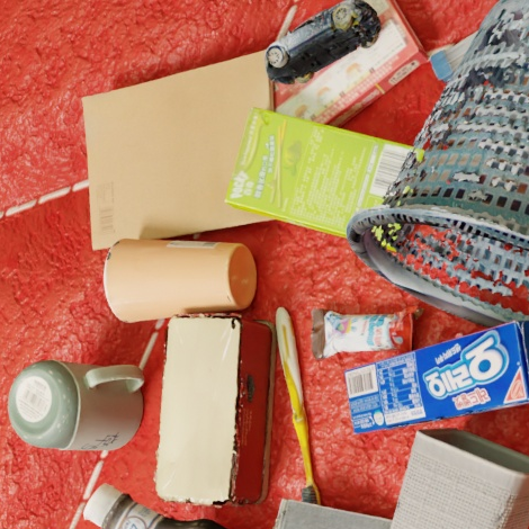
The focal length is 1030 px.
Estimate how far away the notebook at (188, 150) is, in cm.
95.4
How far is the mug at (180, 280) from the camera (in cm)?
93.8
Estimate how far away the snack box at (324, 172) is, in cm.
87.3
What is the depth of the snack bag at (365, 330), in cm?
87.0
